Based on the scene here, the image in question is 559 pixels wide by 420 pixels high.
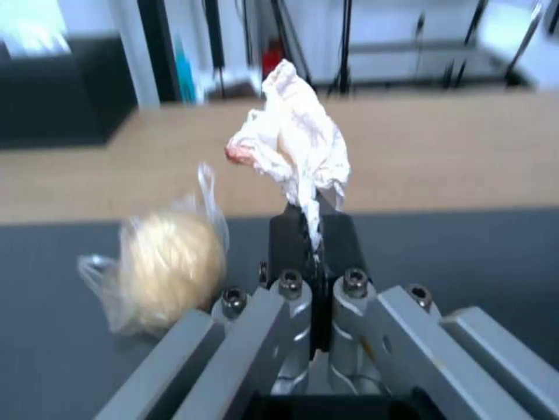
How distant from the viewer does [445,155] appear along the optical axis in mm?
405

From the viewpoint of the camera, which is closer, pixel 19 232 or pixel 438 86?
pixel 19 232

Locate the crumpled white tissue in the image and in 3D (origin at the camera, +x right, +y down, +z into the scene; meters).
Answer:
(294, 136), at (0.006, -0.025, 0.130)

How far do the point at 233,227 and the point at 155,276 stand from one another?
10.8 centimetres

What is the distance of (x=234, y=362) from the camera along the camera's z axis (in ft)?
0.21

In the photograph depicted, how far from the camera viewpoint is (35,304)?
0.25 metres

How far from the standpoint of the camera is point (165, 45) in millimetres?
615

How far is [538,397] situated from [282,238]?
3.14 inches

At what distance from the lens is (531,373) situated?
0.06 meters

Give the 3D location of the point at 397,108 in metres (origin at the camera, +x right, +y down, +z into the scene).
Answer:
(0.207, -0.133, 0.503)

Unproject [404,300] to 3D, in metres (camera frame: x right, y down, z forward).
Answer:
(0.035, 0.019, 0.080)

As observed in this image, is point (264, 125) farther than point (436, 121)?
No

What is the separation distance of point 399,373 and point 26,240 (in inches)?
14.81

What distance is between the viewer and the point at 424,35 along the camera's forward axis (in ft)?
8.44

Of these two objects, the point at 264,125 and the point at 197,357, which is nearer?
the point at 197,357

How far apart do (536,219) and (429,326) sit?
0.35 metres

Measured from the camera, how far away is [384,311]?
0.08 m

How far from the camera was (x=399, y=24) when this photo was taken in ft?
8.31
